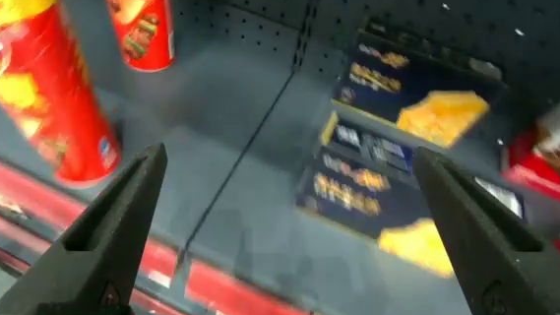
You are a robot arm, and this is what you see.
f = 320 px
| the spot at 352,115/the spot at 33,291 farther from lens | The spot at 352,115 |
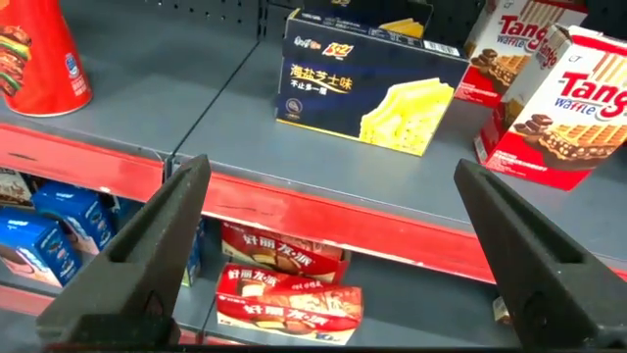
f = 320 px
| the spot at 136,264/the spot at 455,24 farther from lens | The spot at 455,24 |
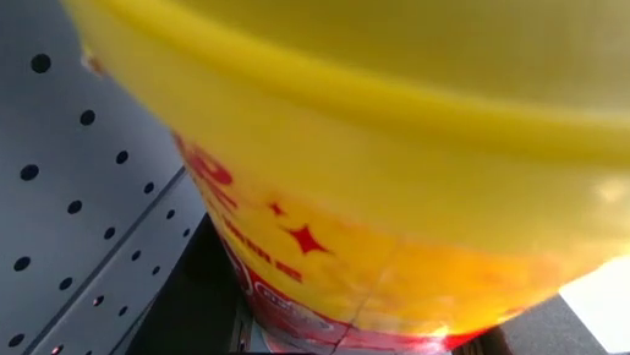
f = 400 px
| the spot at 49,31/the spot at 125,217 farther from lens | The spot at 125,217 |
